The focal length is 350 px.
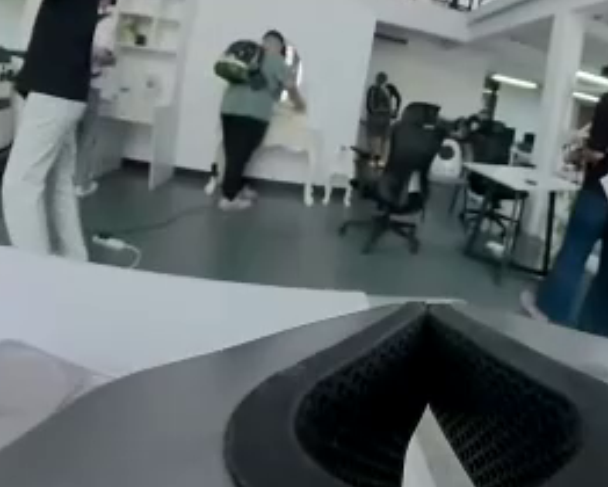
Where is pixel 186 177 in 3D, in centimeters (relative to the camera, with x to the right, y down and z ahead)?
(-121.3, -62.8, 369.2)

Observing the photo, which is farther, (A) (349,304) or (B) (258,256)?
(B) (258,256)

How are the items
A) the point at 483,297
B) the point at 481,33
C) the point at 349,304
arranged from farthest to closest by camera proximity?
1. the point at 481,33
2. the point at 483,297
3. the point at 349,304

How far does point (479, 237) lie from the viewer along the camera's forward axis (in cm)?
296.0

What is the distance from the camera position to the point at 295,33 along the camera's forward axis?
315.4 cm

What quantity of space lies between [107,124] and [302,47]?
2035mm

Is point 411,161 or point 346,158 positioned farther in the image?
point 346,158

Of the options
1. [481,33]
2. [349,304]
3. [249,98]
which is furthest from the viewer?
[481,33]

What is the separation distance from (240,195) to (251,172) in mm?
518

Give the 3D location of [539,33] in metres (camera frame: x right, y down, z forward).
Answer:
(2.846, -2.525, 3.128)

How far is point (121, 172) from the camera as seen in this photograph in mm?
3503

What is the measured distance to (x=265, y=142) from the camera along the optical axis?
11.204 ft

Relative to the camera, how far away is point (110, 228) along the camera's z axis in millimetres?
2427

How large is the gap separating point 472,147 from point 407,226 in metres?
1.128

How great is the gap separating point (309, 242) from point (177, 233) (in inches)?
36.17

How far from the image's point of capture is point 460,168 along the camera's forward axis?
317.3 cm

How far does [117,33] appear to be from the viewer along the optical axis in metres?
3.033

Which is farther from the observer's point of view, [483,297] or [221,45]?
[221,45]

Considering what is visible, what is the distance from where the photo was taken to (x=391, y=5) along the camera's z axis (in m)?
4.130

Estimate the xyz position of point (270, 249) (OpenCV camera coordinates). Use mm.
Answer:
(-225, 41, 2494)

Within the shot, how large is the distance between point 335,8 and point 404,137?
6.306 feet

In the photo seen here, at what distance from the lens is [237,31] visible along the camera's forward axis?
10.236 feet

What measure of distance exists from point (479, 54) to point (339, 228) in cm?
464.4
